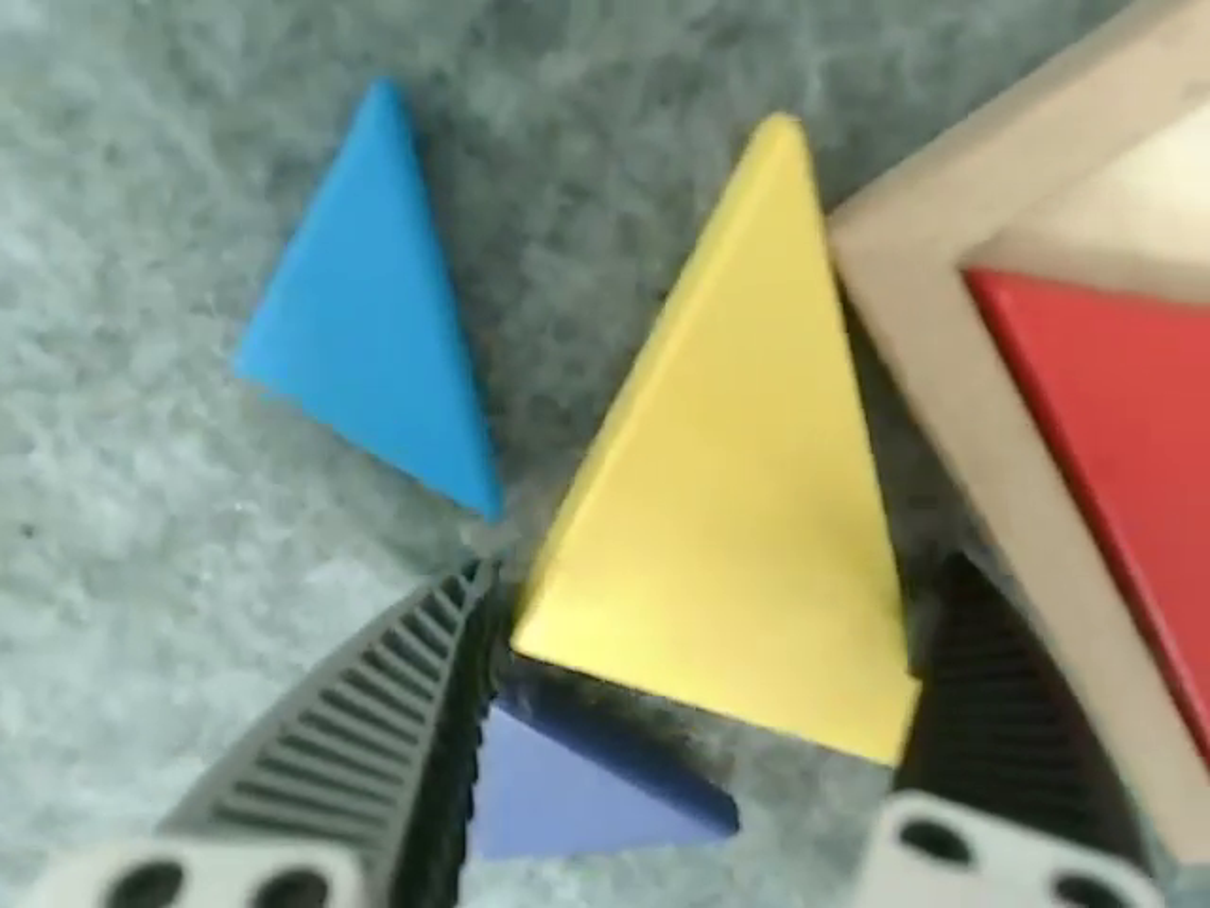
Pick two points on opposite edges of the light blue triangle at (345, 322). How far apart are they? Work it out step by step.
Actual size ≈ 2.5 cm
Edges: (239, 349), (454, 295)
Apparent size = √((454 - 239)² + (349 - 295)²) = 222 px
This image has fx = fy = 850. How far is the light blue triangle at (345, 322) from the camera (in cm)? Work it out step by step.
Depth = focal length · actual size / apparent size = 850 · 2.5 / 222 = 9.6 cm
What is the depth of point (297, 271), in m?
0.093
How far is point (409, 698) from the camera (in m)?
0.093
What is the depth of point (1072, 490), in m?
0.100
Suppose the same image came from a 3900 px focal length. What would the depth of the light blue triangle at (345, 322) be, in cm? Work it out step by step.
Depth = focal length · actual size / apparent size = 3900 · 2.5 / 222 = 43.9 cm
